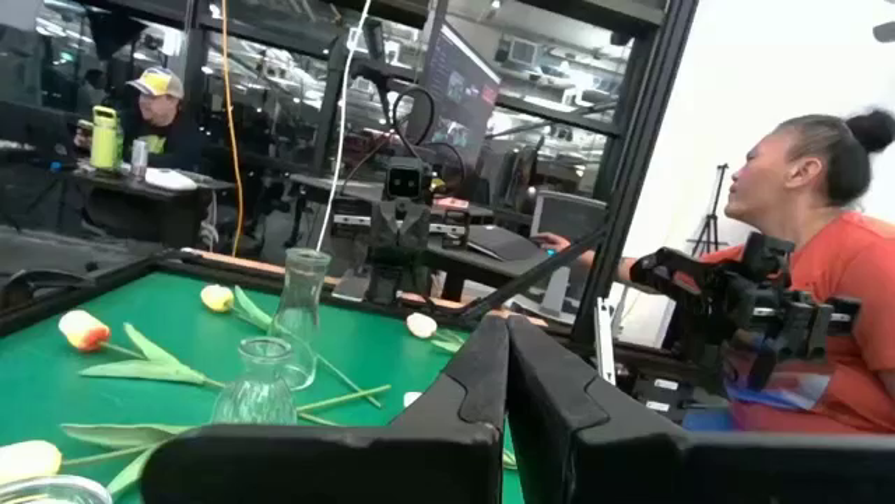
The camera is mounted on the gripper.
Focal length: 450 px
Question: How far off is the leaf at (x=106, y=434) from the hand's fingertips, in centimeters?
Answer: ~38 centimeters

Question: How close are the fingertips to the thin pale-green stem at (x=358, y=394), distance-wise, in centimeters?
Answer: ~42 centimeters

